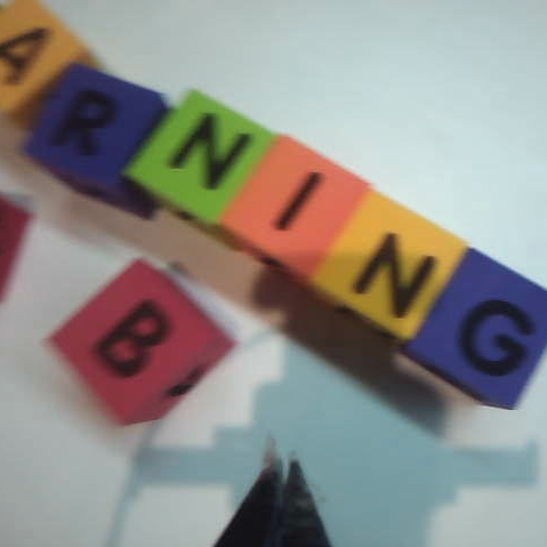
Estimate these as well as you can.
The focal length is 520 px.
range to the blue block at pixel (95, 120) from gripper tips: 21 centimeters
gripper-frame in-plane end effector move to the green block at pixel (204, 149): 5 centimeters to the left; 0 centimeters up
required lateral move for the purple block at pixel (483, 336): right
gripper advance needed to reach the green block at pixel (204, 149): 17 centimeters
fingertip distance (the orange block at pixel (298, 199)): 15 centimeters
